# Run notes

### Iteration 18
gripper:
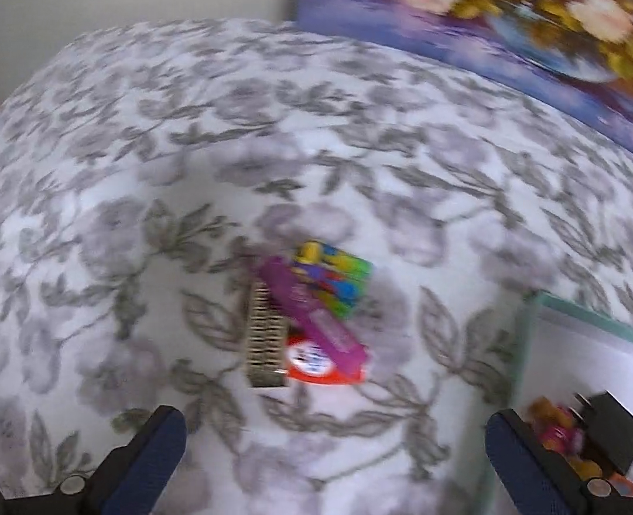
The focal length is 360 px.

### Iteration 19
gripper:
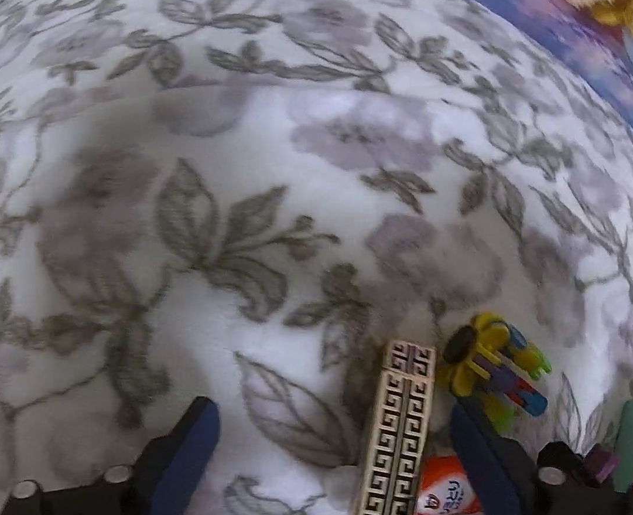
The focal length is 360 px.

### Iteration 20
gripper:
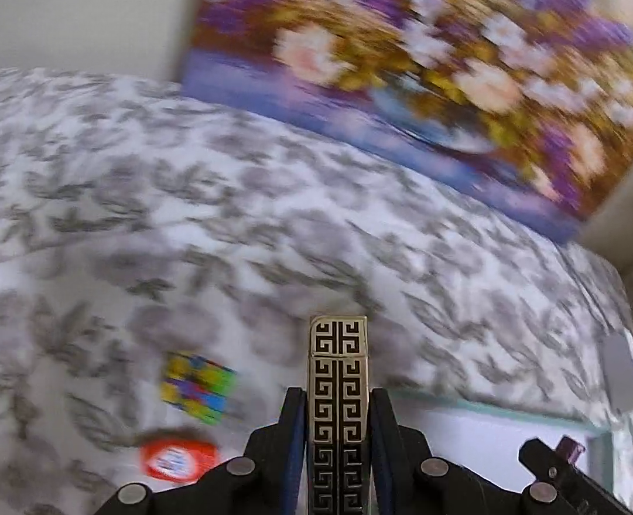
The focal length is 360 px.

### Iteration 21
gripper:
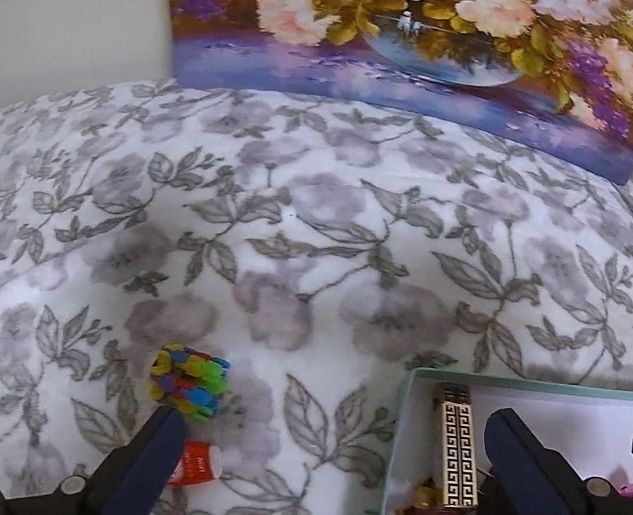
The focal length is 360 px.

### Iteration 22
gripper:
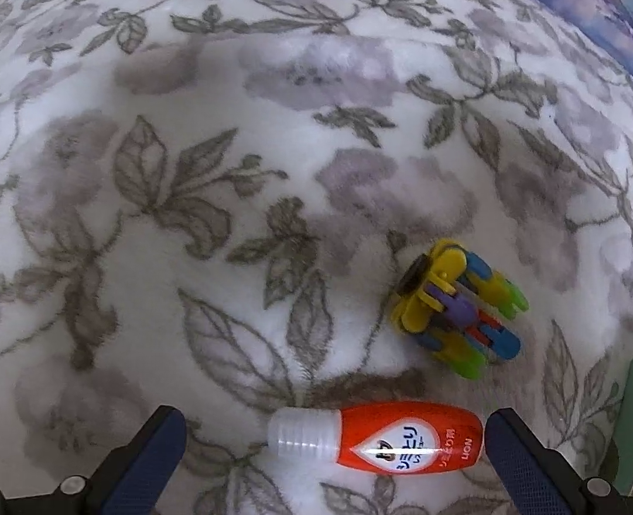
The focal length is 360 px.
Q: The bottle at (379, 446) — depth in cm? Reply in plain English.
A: Seen from the camera, the bottle at (379, 446) lies at a depth of 10.1 centimeters.
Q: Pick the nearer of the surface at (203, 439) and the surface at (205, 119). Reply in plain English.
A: Measured from the camera, the closer of the surface at (203, 439) and the surface at (205, 119) is the surface at (203, 439).
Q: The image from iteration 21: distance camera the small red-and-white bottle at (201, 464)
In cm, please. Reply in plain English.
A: Measured from the camera, the small red-and-white bottle at (201, 464) is 16.6 centimeters away.
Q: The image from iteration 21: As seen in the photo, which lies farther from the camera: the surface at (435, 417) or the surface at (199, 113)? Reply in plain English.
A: Of the surface at (435, 417) and the surface at (199, 113), the camera is farther from the surface at (199, 113).
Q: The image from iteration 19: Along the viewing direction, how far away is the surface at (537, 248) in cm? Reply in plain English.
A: The range from the camera to the surface at (537, 248) is 16.7 centimeters.
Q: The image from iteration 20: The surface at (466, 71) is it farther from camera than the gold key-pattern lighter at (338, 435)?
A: yes
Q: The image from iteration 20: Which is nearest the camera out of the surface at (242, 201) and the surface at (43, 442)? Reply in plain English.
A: In the comparison between the surface at (242, 201) and the surface at (43, 442), the closer to the camera is the surface at (43, 442).
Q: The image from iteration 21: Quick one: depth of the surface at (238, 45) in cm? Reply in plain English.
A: The camera is separated from the surface at (238, 45) by 34.8 centimeters.
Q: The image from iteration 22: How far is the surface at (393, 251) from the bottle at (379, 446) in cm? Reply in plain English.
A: The distance from the surface at (393, 251) to the bottle at (379, 446) is 7.3 centimeters.
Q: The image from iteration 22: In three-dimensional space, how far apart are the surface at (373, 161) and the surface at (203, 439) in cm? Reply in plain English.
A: The distance separating the surface at (373, 161) and the surface at (203, 439) is roughly 12.9 centimeters.
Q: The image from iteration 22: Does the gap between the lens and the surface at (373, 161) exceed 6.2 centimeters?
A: yes
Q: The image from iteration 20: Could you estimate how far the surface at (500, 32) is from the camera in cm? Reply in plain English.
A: From where the picture was taken, the surface at (500, 32) is about 29.2 centimeters away.
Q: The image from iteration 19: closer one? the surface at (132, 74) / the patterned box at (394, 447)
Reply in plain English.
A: Of the surface at (132, 74) and the patterned box at (394, 447), the one in front from the camera's view is the patterned box at (394, 447).
